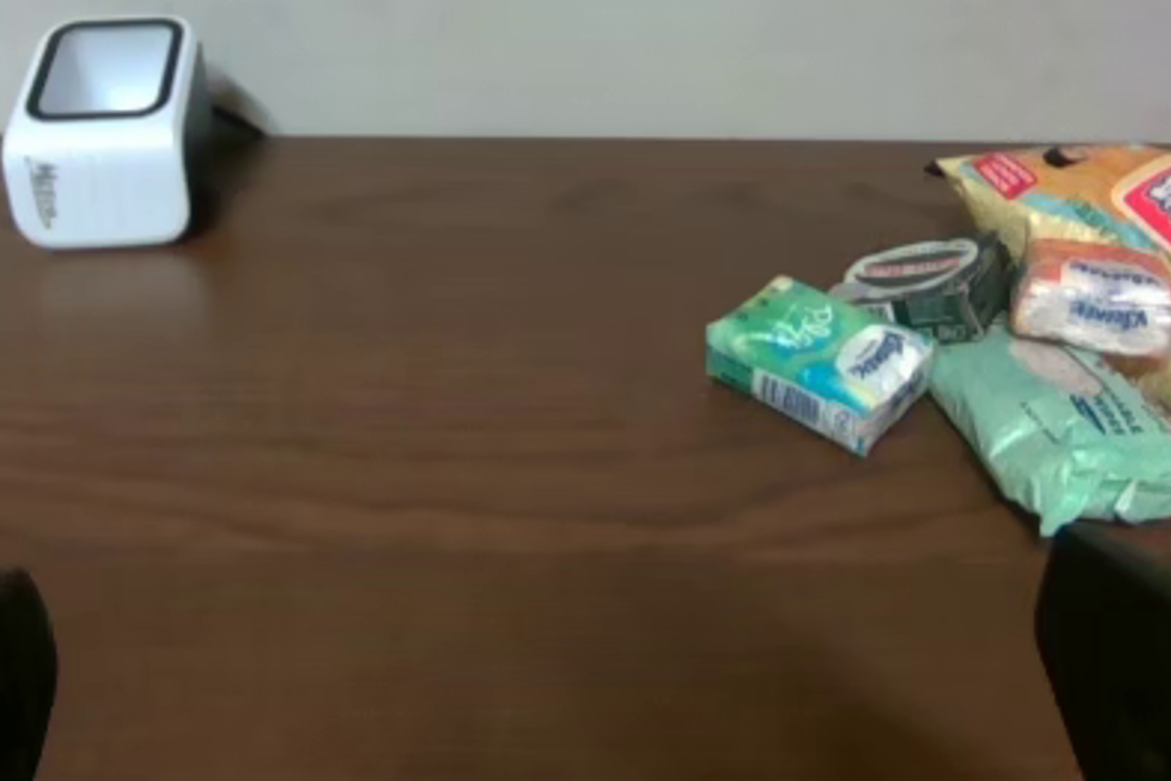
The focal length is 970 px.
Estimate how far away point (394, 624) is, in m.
0.297
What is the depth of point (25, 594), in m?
0.089
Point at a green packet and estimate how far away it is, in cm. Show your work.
Pixel: (832, 365)
Edges: (734, 311), (910, 405)
Apparent size = √((910 − 734)² + (405 − 311)²) = 200 px
Actual size ≈ 7.6 cm
Distance = focal length × actual size / apparent size = 970 × 7.6 / 200 = 36.9 cm
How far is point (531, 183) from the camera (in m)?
0.558
